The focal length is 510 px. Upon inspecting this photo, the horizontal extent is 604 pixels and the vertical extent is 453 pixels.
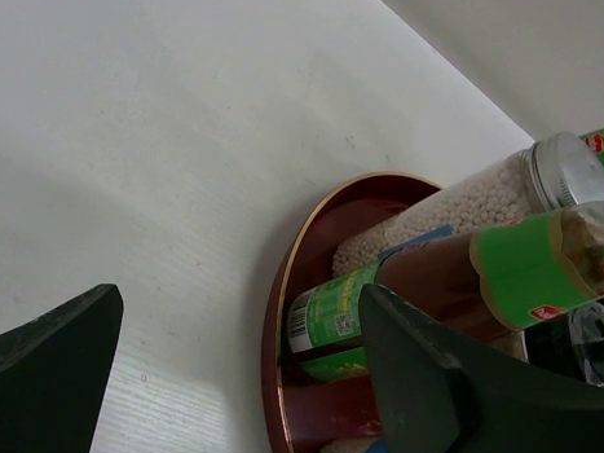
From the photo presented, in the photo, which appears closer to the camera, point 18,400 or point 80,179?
point 18,400

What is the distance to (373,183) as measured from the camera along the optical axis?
362 millimetres

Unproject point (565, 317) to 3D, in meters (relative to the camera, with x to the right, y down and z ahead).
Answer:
(0.134, 0.047, 0.268)

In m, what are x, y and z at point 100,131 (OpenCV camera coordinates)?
(-0.108, -0.051, 0.263)

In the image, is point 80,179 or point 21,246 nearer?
point 21,246

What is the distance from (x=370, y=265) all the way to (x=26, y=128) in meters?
0.18

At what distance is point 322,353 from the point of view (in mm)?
252

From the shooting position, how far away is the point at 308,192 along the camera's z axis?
0.35 meters

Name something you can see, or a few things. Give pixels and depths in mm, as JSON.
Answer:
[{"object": "green-red bottle", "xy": [458, 278], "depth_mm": 197}]

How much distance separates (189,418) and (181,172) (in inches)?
5.30

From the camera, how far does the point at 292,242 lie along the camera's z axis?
294 millimetres

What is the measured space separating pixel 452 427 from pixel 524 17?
0.58 m

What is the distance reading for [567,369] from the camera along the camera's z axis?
258mm

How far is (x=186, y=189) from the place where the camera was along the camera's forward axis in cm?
28.5

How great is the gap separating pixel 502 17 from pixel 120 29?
1.400 feet

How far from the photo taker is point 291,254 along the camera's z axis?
282mm

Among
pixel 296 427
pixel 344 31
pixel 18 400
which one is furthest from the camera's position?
pixel 344 31

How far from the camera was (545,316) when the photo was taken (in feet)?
0.62
